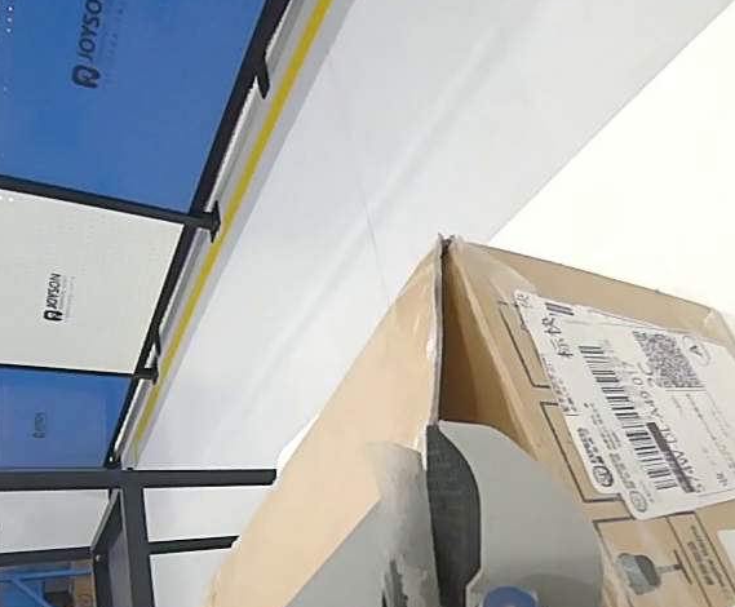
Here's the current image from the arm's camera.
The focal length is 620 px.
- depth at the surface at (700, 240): 0.294 m
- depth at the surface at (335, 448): 0.241 m
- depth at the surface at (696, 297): 0.290 m
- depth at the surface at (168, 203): 2.655 m
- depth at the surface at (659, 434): 0.184 m
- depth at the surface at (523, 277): 0.204 m
